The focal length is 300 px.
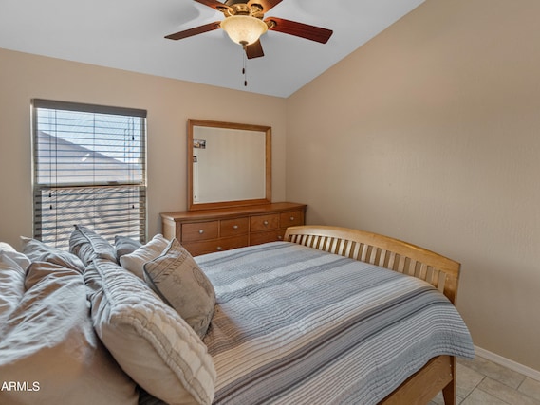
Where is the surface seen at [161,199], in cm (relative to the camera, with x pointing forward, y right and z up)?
(311, -110, 3)

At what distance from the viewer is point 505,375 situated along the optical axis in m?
2.10

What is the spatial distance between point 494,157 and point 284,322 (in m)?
2.02

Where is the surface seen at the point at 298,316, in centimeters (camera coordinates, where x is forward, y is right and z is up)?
(132, 13, -50)

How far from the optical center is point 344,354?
3.89 feet

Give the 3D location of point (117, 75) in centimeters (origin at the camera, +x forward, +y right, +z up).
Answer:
(276, -138, 115)

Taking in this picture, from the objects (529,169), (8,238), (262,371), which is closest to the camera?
(262,371)

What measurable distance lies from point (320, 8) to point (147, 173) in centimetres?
213

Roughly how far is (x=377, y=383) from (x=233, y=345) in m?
0.59

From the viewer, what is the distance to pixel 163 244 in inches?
65.2

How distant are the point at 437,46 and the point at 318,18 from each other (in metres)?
1.01

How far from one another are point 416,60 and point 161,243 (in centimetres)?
257

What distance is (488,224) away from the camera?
2.26m

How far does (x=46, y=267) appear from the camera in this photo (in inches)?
46.4

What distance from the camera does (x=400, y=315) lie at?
4.76ft

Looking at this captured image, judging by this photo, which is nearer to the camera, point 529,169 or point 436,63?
point 529,169

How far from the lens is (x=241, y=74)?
3.29m

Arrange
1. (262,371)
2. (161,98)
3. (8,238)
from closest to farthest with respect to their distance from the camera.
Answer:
(262,371) → (8,238) → (161,98)

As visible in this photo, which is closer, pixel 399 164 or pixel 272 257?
pixel 272 257

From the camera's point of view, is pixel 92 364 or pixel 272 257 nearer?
pixel 92 364

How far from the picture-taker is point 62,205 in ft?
8.60

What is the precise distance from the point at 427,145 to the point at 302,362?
2.23 metres

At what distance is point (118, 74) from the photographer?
277 cm
